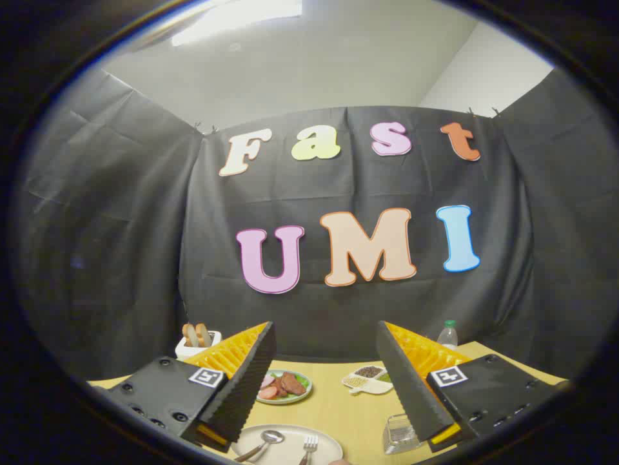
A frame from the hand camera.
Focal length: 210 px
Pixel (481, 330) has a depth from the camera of 56.2cm.
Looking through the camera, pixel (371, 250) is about 76.5cm away.
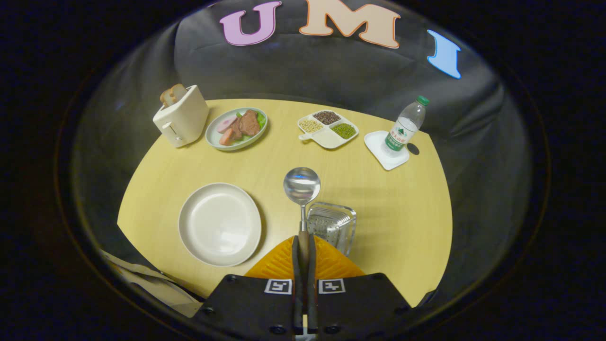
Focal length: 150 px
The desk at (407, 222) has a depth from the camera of 30.8cm.
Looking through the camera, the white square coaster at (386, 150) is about 39.7cm away.
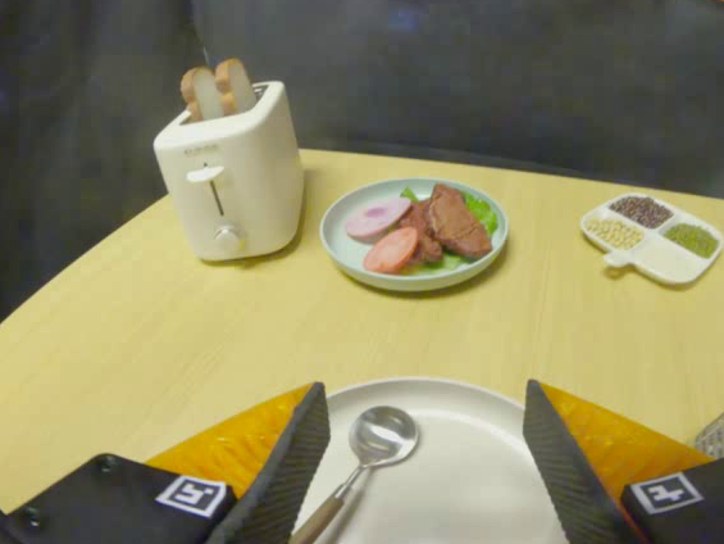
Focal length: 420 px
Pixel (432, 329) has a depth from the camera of 36.9cm.
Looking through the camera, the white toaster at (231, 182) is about 41.4cm away.
